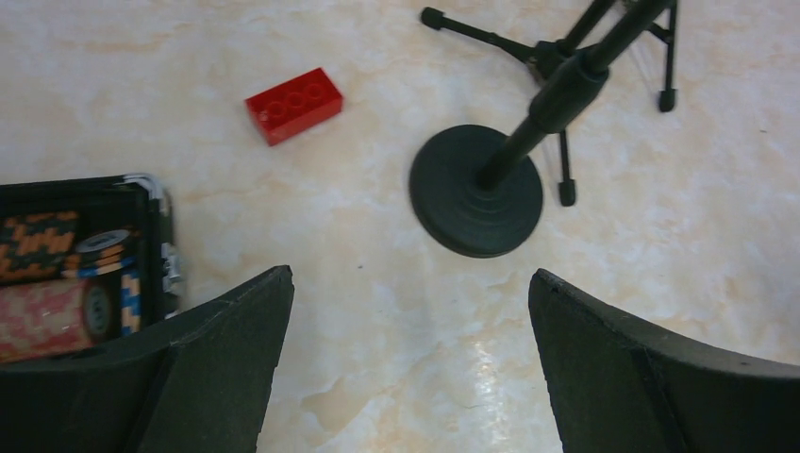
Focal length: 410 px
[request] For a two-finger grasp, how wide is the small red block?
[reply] ~3.6 centimetres
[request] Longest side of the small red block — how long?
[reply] ~6.5 centimetres
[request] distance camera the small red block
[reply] ~29.7 centimetres
